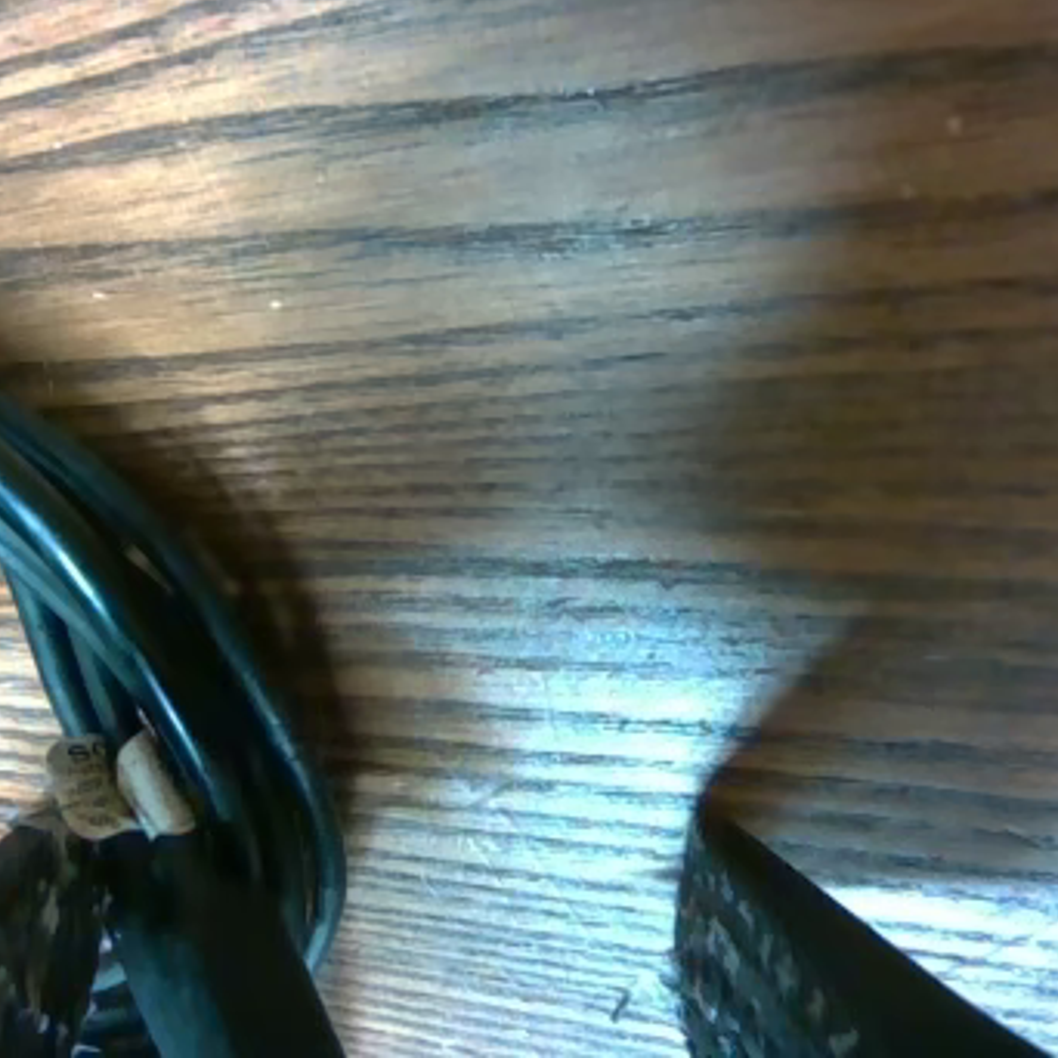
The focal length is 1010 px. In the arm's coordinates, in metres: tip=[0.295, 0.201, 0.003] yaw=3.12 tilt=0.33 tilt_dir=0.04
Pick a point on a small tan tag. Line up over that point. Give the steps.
Small tan tag: at (100, 781)
Where the gripper would land: (442, 781)
Error right in the picture ≈ -0.032 m
Error up in the picture ≈ 0.002 m
Picture right, in the arm's axes = (cos(yaw), sin(yaw)) = (cos(3.12), sin(3.12)) = (-1.000, 0.022)
Picture up, in the arm's axes = (-sin(yaw), cos(yaw)) = (-0.022, -1.000)
Move = error right × picture right + error up × picture up = -0.032 × (-1.000, 0.022) + 0.002 × (-0.022, -1.000) = (0.032, -0.003) m
New position = tip + move = (0.295, 0.201) + (0.032, -0.003) = (0.327, 0.198) m
Distance to move = √(0.032² + (-0.003)²) = 0.032 m
Lined up to begin with (within 0.02 m)? 0.032 ≥ 0.02, so no
